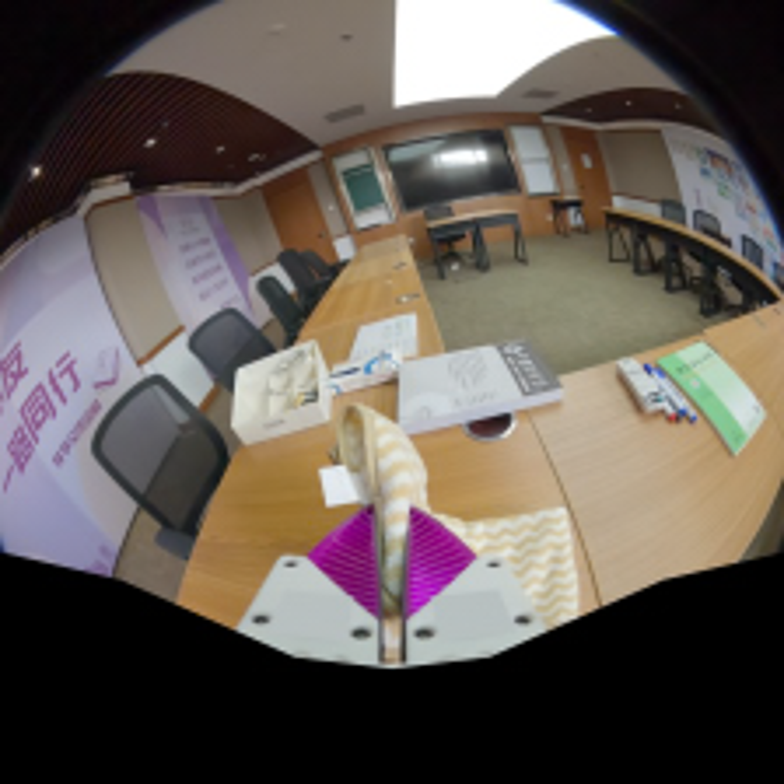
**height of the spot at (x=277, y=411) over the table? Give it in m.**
0.047 meters

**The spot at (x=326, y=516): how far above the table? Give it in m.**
0.000 meters

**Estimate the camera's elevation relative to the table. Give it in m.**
0.342 meters

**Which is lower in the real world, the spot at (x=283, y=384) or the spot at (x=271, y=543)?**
The spot at (x=271, y=543)

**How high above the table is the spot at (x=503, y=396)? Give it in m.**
0.027 meters

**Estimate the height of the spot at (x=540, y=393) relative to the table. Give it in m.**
0.025 meters

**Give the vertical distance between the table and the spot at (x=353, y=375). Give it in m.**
0.031 meters

